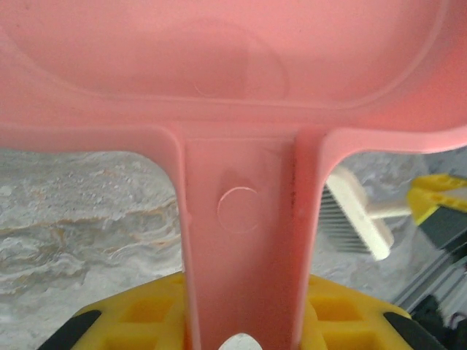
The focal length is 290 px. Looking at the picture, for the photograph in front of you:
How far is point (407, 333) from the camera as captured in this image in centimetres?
5.4

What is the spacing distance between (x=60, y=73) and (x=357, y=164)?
1.750 feet

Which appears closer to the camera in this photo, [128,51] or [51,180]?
[128,51]

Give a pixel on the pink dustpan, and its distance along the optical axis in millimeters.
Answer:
(241, 94), 82 millimeters

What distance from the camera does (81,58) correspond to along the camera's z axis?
7.6 cm

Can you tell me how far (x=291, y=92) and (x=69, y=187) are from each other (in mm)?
290

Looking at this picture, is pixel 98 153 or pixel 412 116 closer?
pixel 412 116

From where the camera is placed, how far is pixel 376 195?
0.548 m

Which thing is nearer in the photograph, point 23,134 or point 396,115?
point 23,134

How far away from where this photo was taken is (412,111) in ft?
0.232

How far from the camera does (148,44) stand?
7.6 centimetres

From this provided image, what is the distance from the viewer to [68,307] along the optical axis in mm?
282

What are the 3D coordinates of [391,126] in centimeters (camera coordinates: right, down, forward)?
(3.7, -1.2, 6.8)

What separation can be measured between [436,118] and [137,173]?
12.41 inches

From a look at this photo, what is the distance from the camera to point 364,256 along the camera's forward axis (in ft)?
1.660

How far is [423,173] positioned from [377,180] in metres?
0.175

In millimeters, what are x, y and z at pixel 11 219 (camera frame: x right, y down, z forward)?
(-215, 42, 270)

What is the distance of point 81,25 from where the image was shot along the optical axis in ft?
0.240
